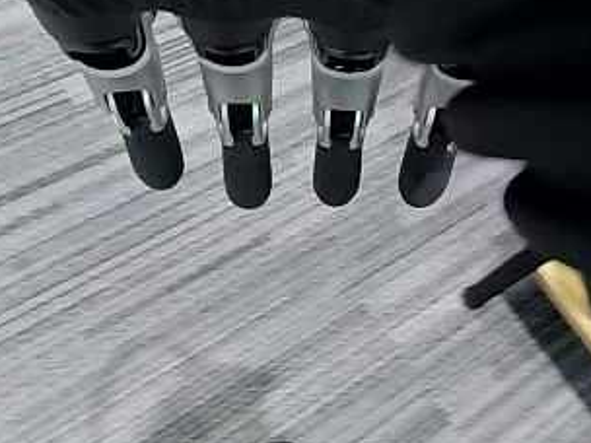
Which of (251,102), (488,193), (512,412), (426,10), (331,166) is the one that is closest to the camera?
(426,10)

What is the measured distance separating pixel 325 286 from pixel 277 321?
2.56 inches

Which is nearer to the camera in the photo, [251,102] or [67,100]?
[251,102]

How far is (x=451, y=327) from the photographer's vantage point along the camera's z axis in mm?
628

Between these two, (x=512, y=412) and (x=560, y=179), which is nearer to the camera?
(x=560, y=179)

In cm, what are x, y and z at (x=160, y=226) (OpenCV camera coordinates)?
(-13.4, 0.6, 60.6)

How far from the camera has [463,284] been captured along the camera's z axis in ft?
2.152

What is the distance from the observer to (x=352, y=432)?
21.82 inches

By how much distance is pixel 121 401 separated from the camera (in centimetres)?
52.2

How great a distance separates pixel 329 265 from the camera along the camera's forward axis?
62.9cm

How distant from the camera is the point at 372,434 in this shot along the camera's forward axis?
557 mm

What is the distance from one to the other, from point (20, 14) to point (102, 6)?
667 mm

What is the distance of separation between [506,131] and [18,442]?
0.534 meters

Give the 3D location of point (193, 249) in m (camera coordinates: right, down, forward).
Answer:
(-0.101, 0.029, 0.603)

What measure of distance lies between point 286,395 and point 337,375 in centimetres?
5.4

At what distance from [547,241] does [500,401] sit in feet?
1.929

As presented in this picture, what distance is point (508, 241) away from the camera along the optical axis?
69.6cm

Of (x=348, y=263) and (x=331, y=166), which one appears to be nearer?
(x=331, y=166)

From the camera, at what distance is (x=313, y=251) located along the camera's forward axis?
2.075 feet

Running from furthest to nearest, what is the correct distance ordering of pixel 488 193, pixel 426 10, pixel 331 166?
pixel 488 193, pixel 331 166, pixel 426 10

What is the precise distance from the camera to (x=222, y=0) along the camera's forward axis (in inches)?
3.52

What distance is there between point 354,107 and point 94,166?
49.7 centimetres

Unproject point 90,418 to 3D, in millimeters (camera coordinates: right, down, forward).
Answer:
(-180, 173, 511)
